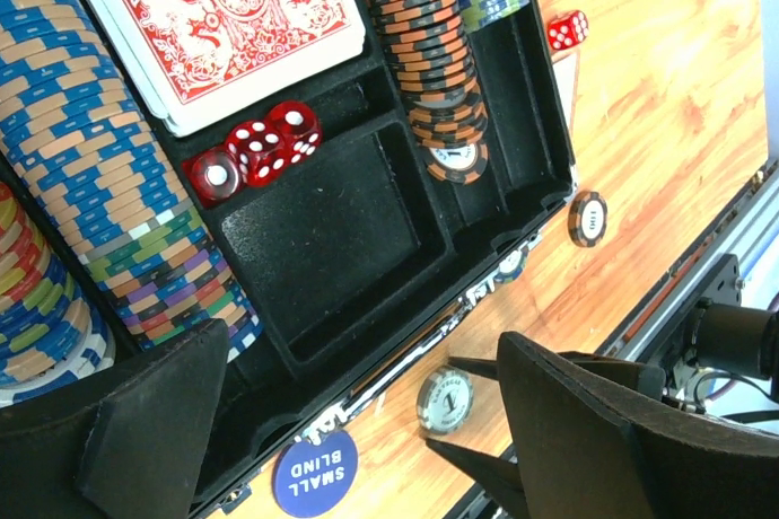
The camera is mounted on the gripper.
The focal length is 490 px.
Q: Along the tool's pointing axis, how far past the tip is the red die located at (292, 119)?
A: 8.4 centimeters.
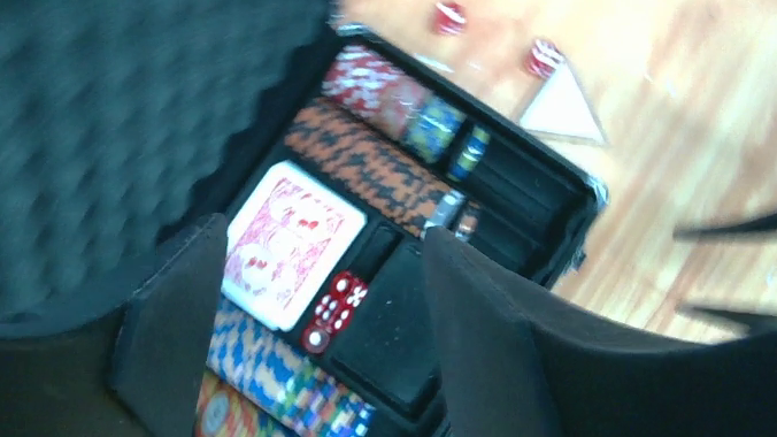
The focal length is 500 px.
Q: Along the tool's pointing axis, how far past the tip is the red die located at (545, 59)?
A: 21.2 centimeters.
